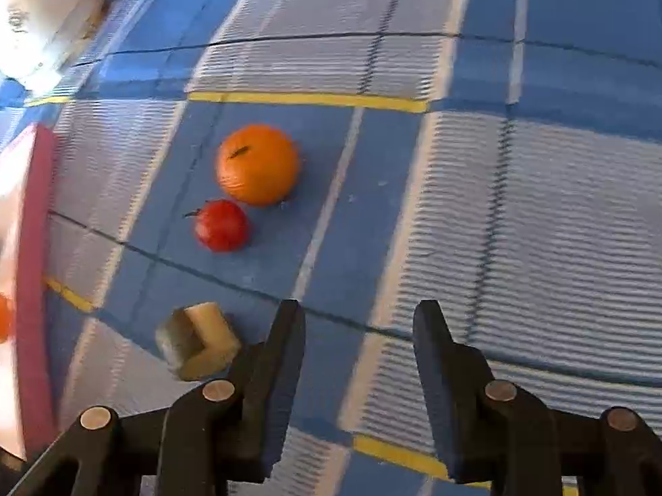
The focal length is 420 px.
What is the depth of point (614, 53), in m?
0.18
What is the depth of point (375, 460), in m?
0.14
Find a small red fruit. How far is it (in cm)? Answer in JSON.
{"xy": [223, 226], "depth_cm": 18.9}
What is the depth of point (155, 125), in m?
0.26
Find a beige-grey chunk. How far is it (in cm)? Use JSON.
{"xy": [197, 341], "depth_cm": 15.6}
